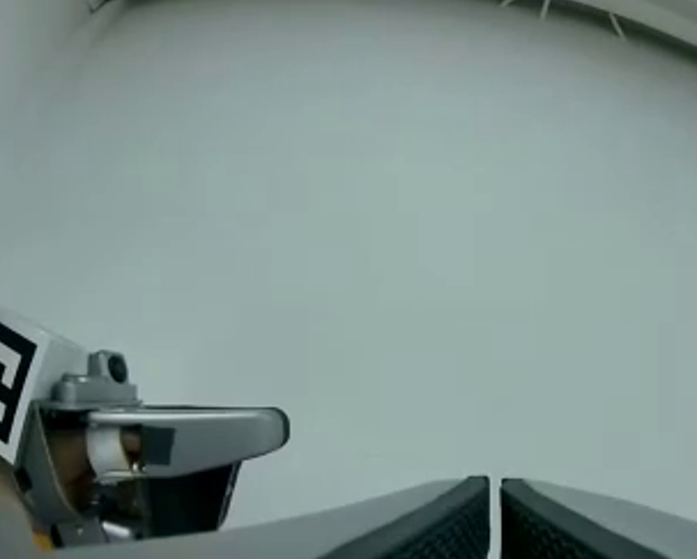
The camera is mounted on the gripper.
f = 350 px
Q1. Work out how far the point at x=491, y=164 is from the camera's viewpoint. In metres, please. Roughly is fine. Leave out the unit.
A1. 0.85

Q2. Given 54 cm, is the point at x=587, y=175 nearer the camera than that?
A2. No.

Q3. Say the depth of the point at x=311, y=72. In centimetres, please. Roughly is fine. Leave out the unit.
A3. 112

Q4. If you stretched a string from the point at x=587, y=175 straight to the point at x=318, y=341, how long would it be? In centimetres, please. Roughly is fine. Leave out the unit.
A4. 82

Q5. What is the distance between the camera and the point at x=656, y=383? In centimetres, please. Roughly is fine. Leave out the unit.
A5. 54

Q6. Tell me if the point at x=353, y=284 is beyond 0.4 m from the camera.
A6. Yes.

